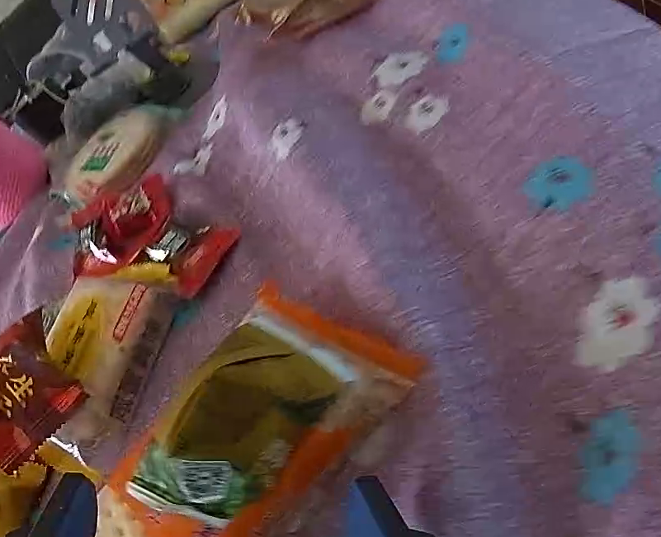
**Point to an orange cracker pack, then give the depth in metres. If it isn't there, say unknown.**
(261, 412), 0.128 m

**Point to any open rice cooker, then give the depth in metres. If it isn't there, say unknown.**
unknown

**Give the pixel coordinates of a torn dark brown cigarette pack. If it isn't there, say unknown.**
unknown

